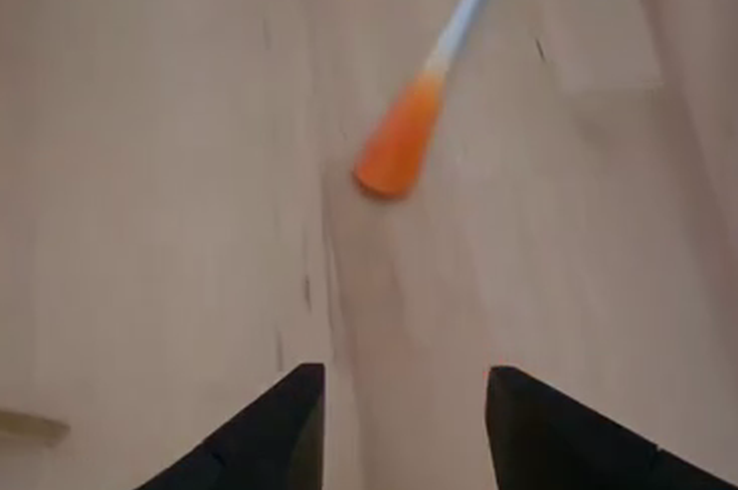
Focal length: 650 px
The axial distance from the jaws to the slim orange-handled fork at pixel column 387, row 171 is 12.3 cm.
